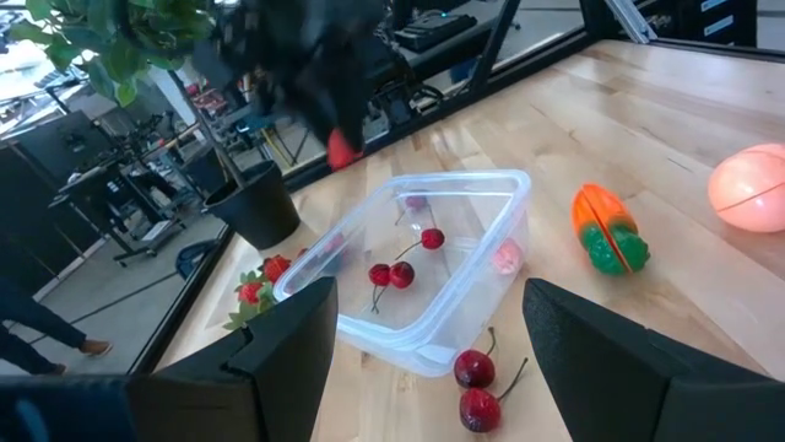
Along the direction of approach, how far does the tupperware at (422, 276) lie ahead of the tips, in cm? 22.5 cm
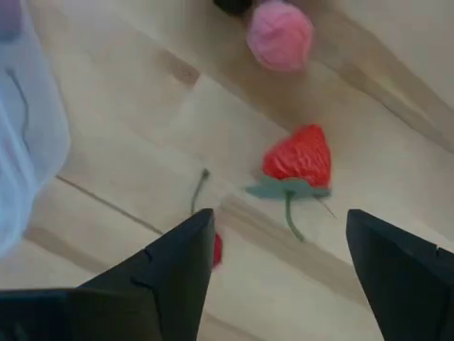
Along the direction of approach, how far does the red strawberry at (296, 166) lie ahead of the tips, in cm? 3.3 cm
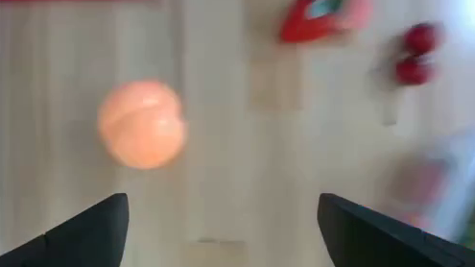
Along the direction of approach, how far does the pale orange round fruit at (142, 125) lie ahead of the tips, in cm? 10.3 cm
